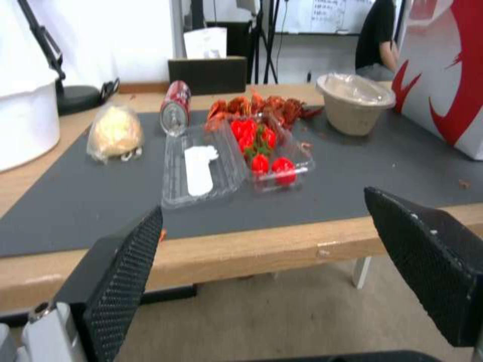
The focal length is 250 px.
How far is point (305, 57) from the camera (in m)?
2.89
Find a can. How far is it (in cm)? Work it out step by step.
Pixel: (175, 106)
Edges: (160, 107), (188, 109)
Size in the image = √((188 - 160)² + (109 - 107)²) = 28 px
Actual size ≈ 5.3 cm
Depth = focal length × actual size / size in the image = 250 × 5.3 / 28 = 47.3 cm
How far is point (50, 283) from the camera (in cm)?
22.9
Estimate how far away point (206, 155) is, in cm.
40.4
